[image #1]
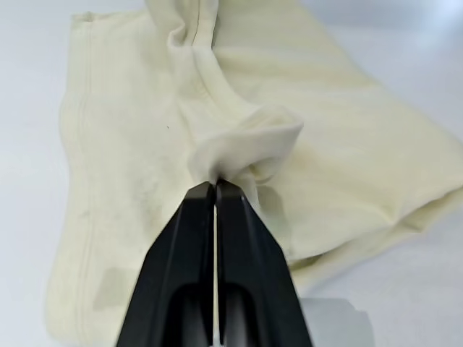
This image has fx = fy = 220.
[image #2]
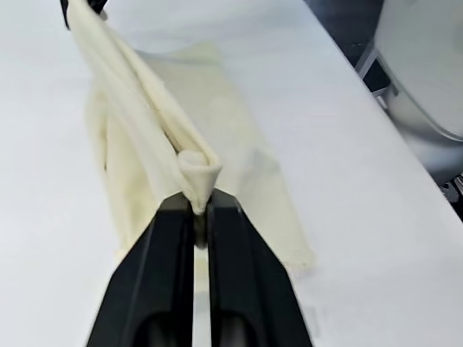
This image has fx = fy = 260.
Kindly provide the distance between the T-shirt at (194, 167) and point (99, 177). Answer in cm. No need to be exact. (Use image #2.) 17
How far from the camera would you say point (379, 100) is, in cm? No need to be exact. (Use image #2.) 29
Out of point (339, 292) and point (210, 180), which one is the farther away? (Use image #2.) point (339, 292)
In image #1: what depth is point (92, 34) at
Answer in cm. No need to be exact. 24
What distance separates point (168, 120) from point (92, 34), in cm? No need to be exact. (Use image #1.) 16
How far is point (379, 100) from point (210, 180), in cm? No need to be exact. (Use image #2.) 27
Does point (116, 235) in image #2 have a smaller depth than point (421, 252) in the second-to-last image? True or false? false
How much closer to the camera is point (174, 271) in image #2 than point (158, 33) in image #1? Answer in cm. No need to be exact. 16
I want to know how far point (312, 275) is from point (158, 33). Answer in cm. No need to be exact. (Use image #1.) 25
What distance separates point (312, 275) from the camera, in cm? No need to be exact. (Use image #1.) 11
